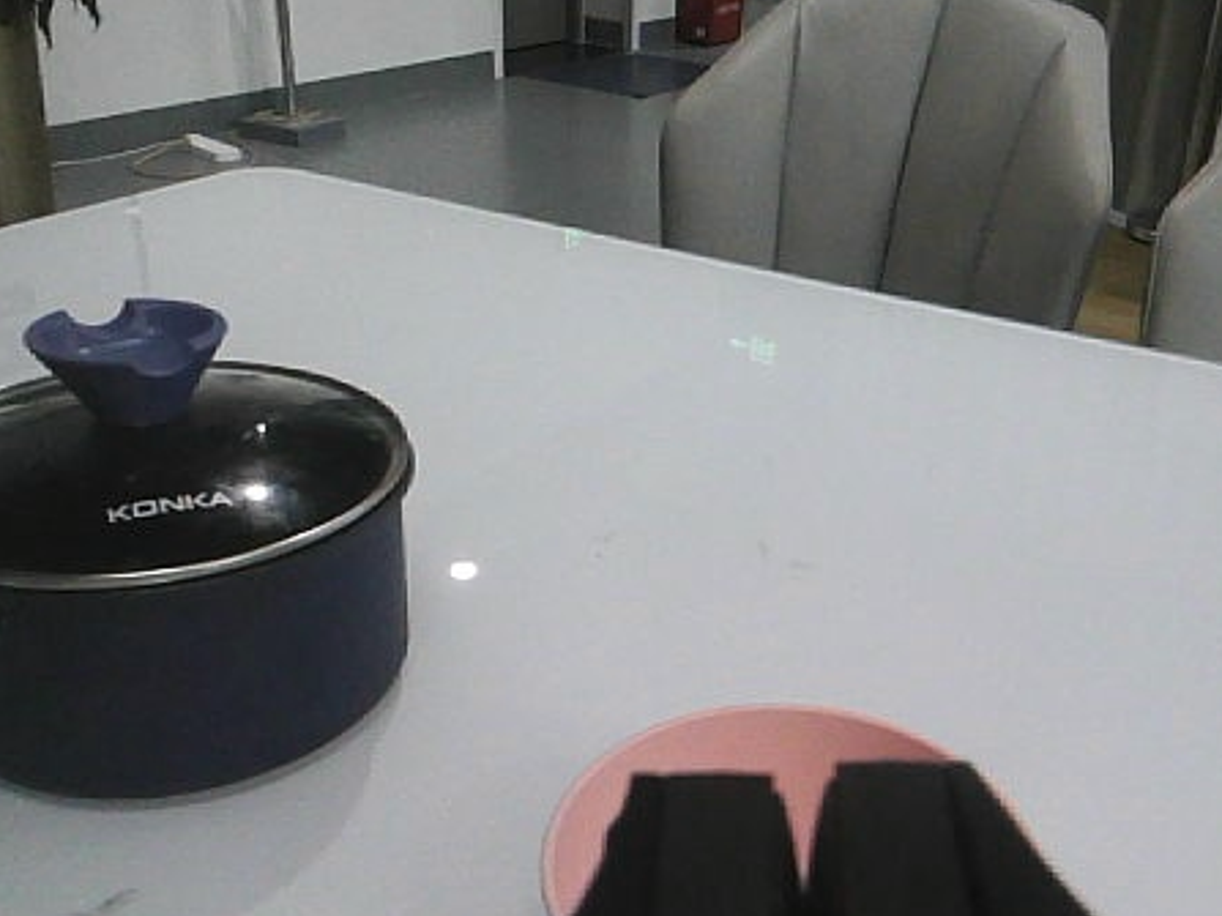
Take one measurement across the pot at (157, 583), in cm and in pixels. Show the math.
Real size ≈ 16.6 cm
Edges: (158, 302), (158, 794)
Size in the image = 794 - 302 = 492 px
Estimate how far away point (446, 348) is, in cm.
82.9
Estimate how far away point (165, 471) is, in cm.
44.7
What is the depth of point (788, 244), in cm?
149.1
